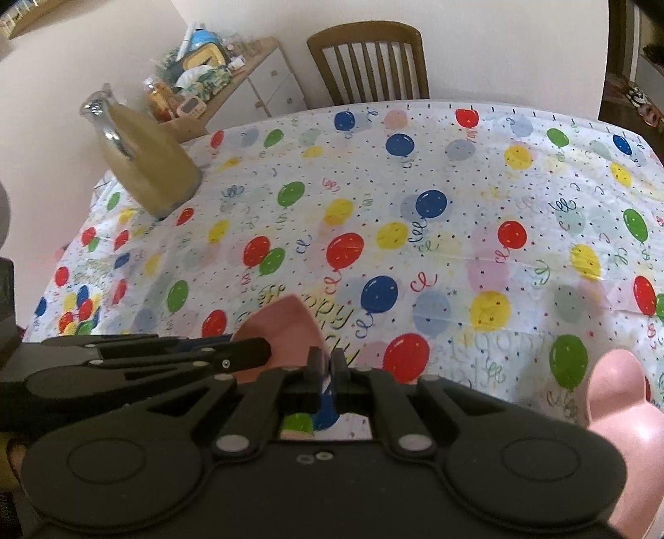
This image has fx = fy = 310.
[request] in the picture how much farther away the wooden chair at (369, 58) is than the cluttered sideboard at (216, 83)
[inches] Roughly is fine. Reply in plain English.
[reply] The difference in camera distance, the wooden chair at (369, 58) minus the cluttered sideboard at (216, 83), is 7 inches.
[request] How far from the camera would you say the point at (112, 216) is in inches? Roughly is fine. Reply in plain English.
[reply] From the viewpoint of this photo, the point at (112, 216) is 23 inches away.
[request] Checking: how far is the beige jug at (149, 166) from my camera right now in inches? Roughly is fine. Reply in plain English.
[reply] The estimated depth of the beige jug at (149, 166) from the camera is 18 inches.
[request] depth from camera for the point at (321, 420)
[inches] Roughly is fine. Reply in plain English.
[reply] The depth of the point at (321, 420) is 11 inches.
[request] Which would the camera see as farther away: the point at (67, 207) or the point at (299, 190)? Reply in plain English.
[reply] Measured from the camera, the farther of the point at (67, 207) and the point at (299, 190) is the point at (67, 207).
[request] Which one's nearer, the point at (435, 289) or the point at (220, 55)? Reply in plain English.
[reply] Of the two, the point at (435, 289) and the point at (220, 55), the one nearest the camera is the point at (435, 289).
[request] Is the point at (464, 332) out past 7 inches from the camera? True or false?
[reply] True.
